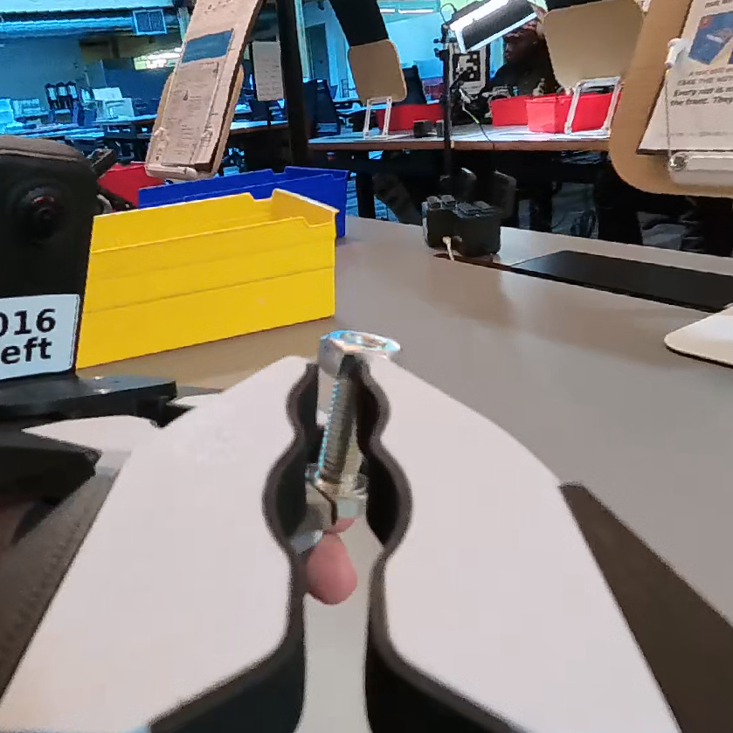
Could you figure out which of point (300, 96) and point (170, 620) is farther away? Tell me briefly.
Between point (300, 96) and point (170, 620), the greater distance from the camera belongs to point (300, 96).
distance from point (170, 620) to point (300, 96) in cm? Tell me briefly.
distance from point (170, 620) to point (300, 96) is roughly 192.9 centimeters
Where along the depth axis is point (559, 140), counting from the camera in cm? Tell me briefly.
Seen from the camera, point (559, 140) lies at a depth of 218.2 centimeters.
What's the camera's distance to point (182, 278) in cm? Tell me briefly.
Seen from the camera, point (182, 278) lies at a depth of 60.4 centimeters.
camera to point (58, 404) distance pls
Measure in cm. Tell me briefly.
In this image, the depth of point (58, 404) is roughly 21.2 centimeters.
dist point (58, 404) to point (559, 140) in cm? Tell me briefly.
Taking depth into account, point (58, 404) and point (559, 140) are 218.8 centimeters apart.
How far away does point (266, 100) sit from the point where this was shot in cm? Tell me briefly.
The camera is separated from point (266, 100) by 426.6 centimeters.
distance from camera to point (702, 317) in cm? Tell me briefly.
Along the camera's viewing axis, point (702, 317) is 61.9 centimeters out.
